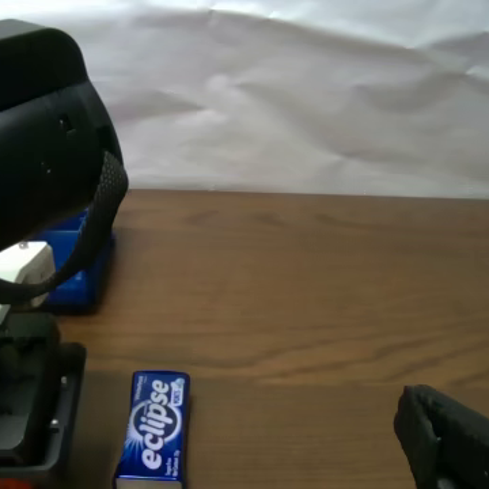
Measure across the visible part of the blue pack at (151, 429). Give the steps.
Real size ≈ 3.3 cm
Endpoints: (128, 428), (185, 432)
Size in pixels = sqrt((185 - 128)^2 + (432 - 428)^2) = 57 px
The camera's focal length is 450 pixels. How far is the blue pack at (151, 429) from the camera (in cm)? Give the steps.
Depth = focal length * real size / size in pixels = 450 * 3.3 / 57 = 26.1 cm
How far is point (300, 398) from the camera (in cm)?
30.8
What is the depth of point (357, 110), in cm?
55.0
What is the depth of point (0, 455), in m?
0.157
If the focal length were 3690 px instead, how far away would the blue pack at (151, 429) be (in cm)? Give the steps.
Depth = focal length * real size / size in pixels = 3690 * 3.3 / 57 = 213.6 cm
